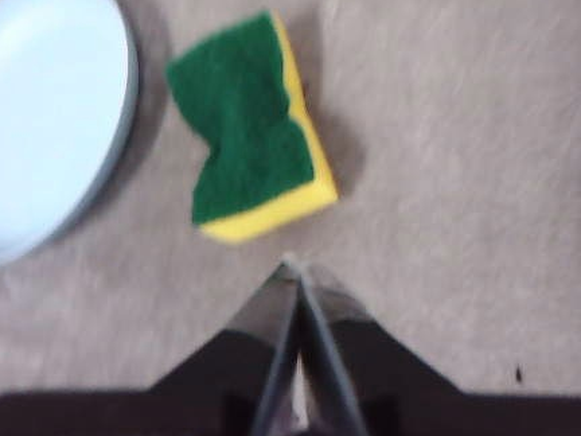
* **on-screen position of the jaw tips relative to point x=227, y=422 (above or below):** above
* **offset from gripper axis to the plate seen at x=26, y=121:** left 7.3 inches, down 2.1 inches
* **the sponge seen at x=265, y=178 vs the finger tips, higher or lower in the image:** higher
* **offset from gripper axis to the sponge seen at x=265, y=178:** left 0.6 inches, down 1.3 inches
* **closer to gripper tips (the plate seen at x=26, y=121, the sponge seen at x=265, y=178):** sponge
